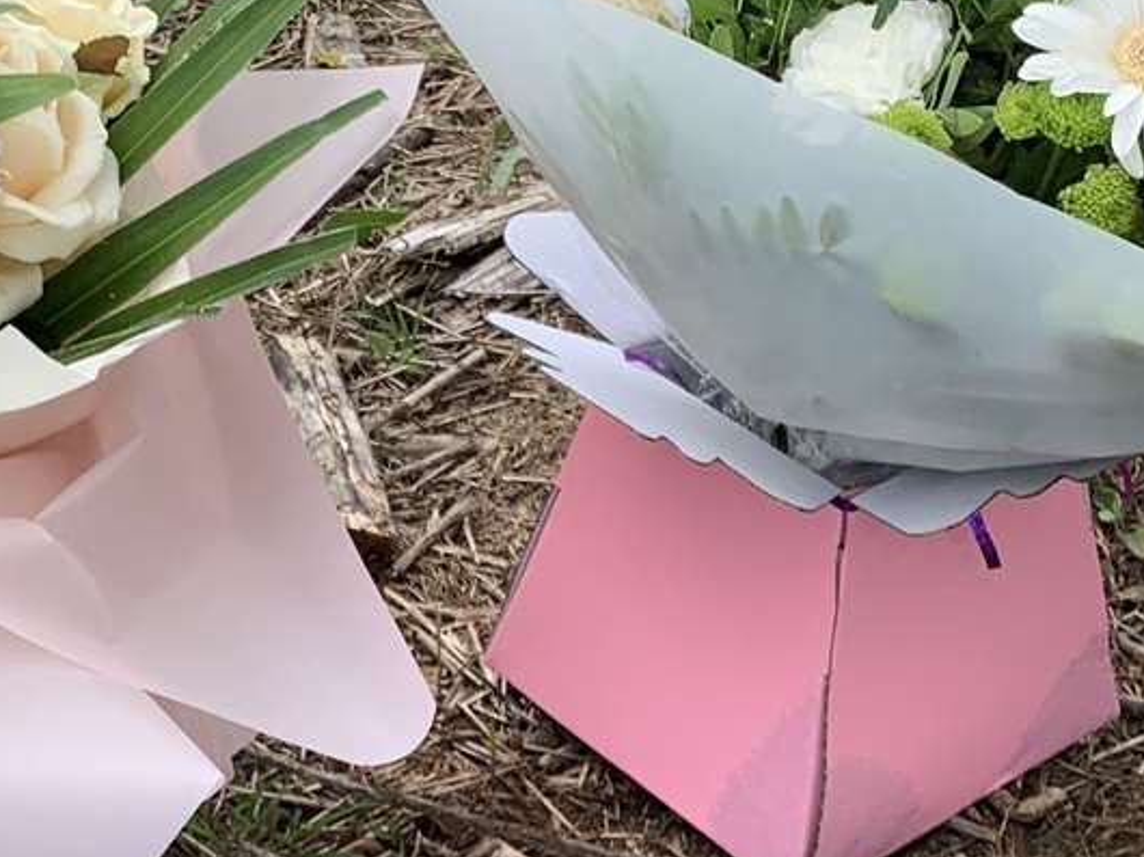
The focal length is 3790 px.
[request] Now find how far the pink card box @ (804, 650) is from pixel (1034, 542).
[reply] 0.3 feet.
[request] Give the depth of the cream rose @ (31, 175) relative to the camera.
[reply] 3.4 feet.
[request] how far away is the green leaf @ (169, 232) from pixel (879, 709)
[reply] 1.1 feet.
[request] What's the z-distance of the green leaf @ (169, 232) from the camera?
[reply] 3.5 feet.
